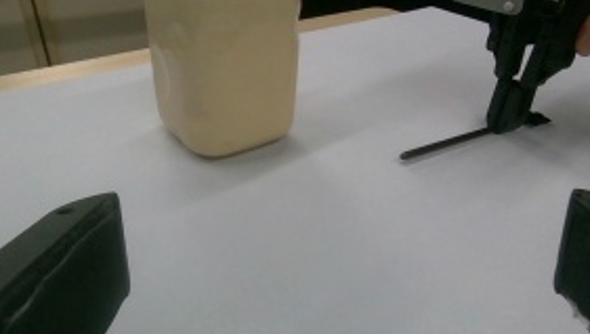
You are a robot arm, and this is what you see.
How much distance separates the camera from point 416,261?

241 mm or so.

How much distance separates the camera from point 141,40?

1586 mm or so.

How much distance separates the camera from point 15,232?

246 mm or so.

